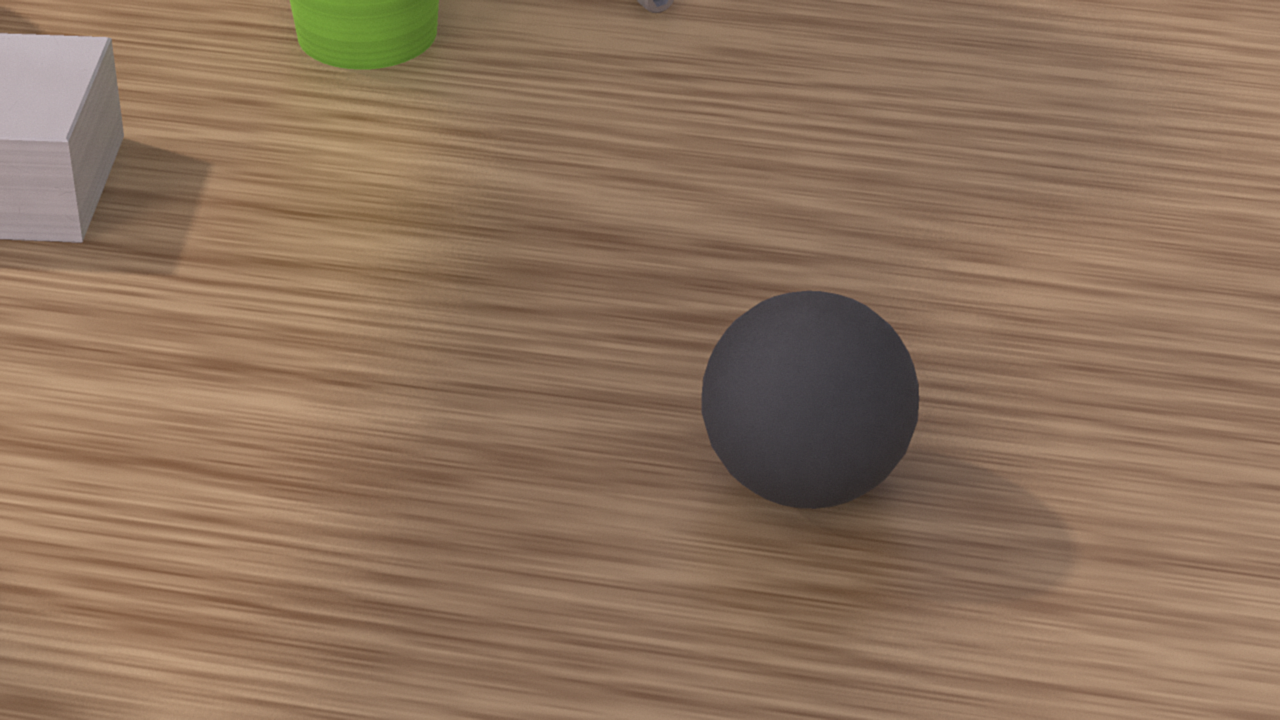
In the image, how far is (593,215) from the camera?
2.976ft

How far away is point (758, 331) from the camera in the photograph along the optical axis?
77.1cm

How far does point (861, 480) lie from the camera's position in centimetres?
77.4

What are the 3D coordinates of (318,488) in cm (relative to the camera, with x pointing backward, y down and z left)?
(-80.6, 3.4, 8.5)

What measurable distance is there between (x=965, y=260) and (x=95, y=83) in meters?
0.264

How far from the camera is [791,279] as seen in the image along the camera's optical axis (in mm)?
880

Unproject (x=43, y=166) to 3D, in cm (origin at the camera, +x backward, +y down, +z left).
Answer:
(-88.1, -5.6, 17.3)

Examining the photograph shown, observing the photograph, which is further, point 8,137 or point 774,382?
point 8,137

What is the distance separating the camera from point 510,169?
3.043 ft

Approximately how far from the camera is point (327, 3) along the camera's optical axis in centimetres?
95.9

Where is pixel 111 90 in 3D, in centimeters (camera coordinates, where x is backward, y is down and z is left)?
(-92.4, -8.2, 16.1)

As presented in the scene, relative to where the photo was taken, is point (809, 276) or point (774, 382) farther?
point (809, 276)

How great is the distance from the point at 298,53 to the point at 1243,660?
0.390m

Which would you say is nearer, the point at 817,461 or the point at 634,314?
the point at 817,461

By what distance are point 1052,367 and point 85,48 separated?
306 millimetres

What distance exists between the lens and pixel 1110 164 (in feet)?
3.043

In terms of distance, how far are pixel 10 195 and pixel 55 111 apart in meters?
0.028

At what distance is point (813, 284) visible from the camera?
34.58 inches

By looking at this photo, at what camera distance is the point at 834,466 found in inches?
30.18

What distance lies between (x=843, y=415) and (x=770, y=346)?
0.084 ft
